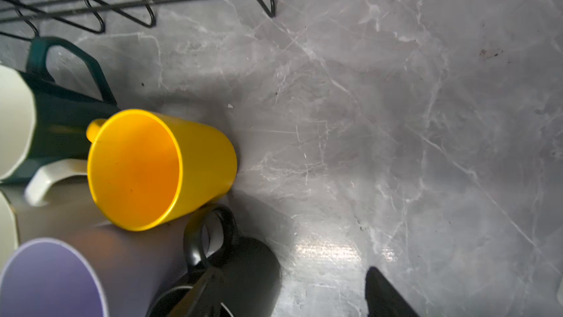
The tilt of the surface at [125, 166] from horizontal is 89 degrees.
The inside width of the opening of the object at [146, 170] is 7.5 cm.
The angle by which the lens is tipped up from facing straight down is 13 degrees.
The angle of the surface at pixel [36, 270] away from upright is 13 degrees.
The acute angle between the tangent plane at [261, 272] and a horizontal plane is 88 degrees.
